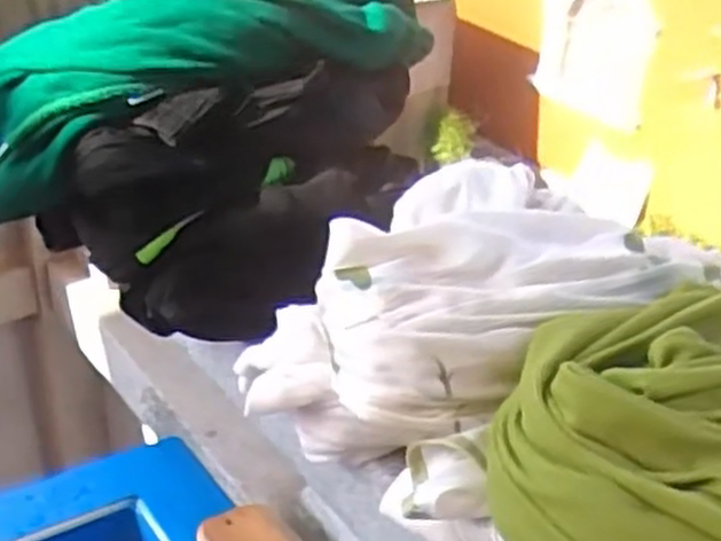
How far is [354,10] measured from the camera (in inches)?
22.27

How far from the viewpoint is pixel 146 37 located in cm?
47.3

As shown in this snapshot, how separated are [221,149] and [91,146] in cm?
7.1

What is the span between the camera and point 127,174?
1.533 ft

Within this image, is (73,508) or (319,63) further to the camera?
(73,508)

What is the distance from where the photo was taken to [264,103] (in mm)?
510

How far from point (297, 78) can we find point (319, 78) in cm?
1.8

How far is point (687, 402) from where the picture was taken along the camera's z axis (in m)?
0.352

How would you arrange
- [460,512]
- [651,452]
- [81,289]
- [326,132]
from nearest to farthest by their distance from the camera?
1. [651,452]
2. [460,512]
3. [326,132]
4. [81,289]

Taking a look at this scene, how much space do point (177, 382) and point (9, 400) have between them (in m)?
0.327

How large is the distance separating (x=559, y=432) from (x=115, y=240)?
26.3cm

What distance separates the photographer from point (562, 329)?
0.394m

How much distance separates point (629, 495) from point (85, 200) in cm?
30.7

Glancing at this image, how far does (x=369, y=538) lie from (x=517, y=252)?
0.170 m

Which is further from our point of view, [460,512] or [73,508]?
[73,508]

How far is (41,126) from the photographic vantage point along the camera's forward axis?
1.517 feet

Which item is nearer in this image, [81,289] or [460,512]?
[460,512]

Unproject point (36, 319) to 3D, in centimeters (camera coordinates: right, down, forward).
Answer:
(-33.9, 5.0, 91.8)

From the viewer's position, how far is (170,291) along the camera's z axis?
0.508 m

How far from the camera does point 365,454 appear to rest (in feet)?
1.479

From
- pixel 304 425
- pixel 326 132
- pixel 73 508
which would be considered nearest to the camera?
pixel 304 425

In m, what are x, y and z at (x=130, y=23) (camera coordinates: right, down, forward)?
(-0.121, -0.129, 0.472)

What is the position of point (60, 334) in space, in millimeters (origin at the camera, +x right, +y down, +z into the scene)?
(-323, 67, 945)
